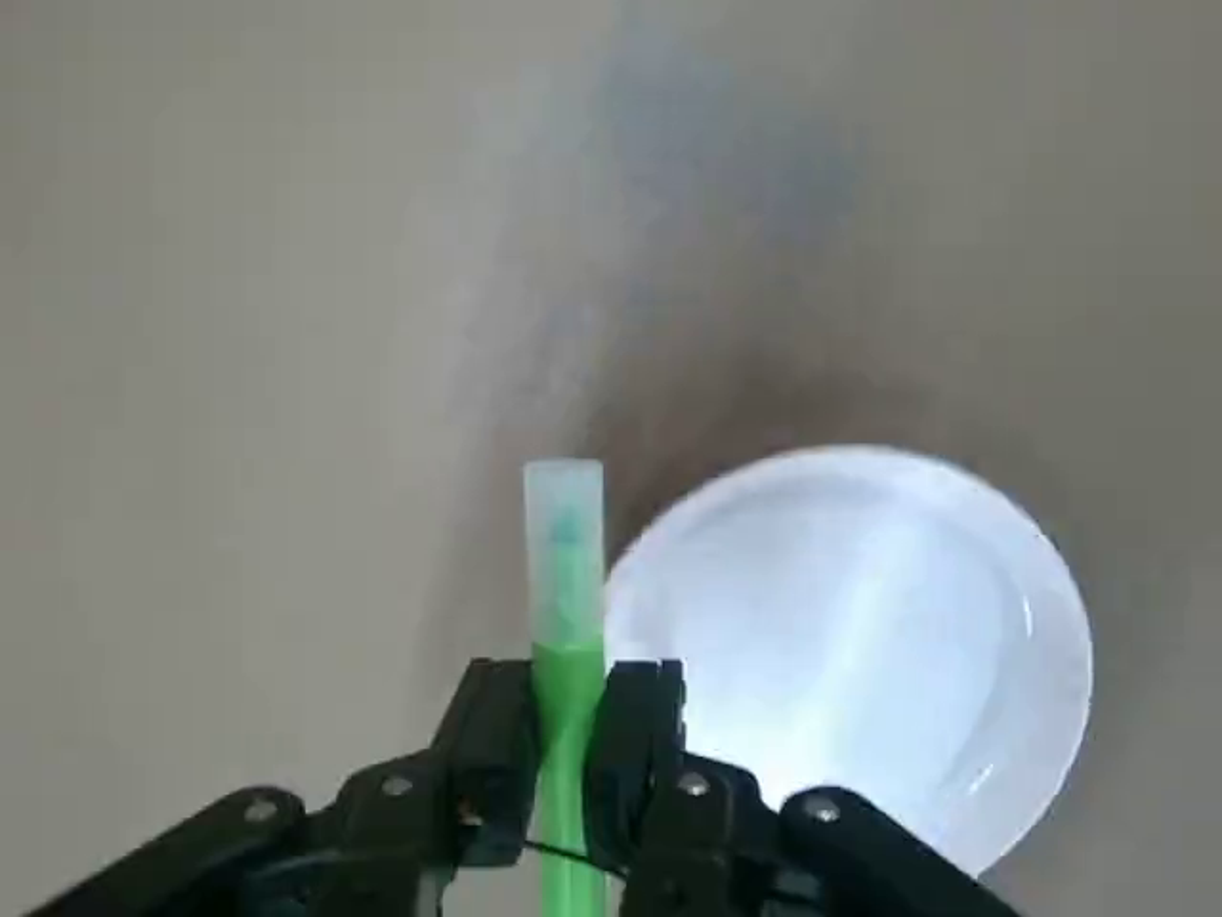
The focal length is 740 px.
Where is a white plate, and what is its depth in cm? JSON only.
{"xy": [875, 625], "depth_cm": 27.0}
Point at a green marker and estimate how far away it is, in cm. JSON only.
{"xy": [566, 562], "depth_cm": 13.7}
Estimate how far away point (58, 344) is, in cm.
24.9
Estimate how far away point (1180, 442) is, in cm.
25.9
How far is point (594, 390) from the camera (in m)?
0.25
